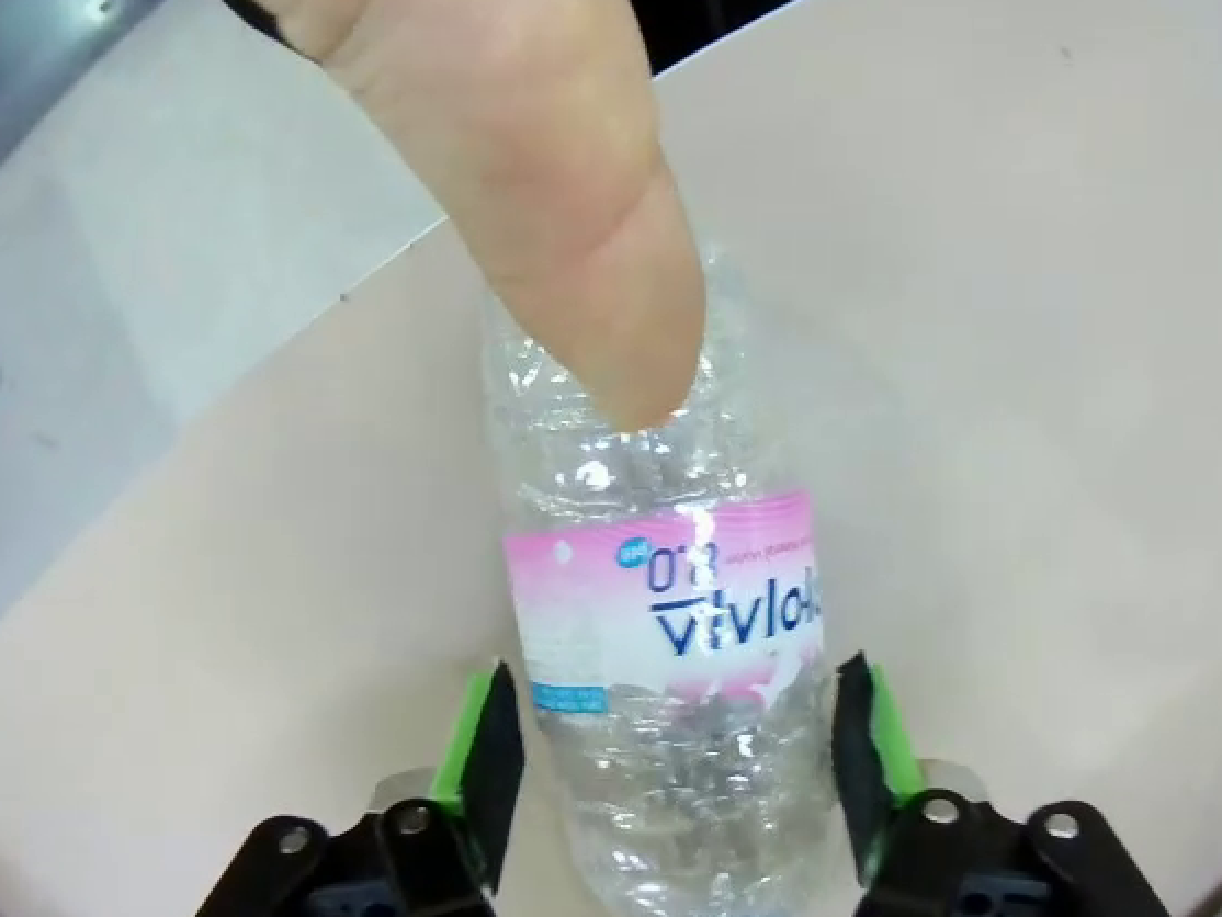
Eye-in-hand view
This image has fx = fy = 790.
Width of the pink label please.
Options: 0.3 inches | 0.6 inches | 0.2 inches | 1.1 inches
1.1 inches
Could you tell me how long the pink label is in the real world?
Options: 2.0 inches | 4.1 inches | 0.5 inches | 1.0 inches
2.0 inches
